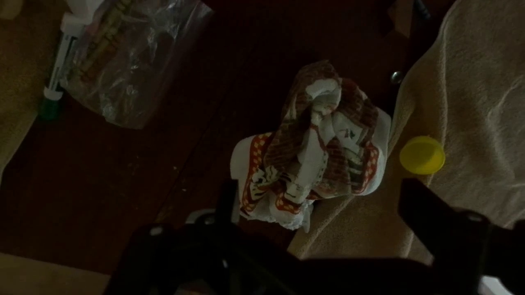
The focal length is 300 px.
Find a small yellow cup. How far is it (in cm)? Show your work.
Location: (422, 156)
Edge pixels: (422, 135), (422, 175)
Size in pixels = 175 − 135 = 40 px
True size ≈ 6.3 cm
Distance = focal length × true size ÷ size in pixels = 300 × 6.3 ÷ 40 = 47.2 cm
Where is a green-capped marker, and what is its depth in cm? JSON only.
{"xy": [58, 67], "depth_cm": 31.2}
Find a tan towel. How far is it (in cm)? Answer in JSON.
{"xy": [483, 135], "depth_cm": 48.8}
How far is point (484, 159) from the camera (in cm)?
52.2
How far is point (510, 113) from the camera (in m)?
0.477
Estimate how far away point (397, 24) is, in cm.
36.0
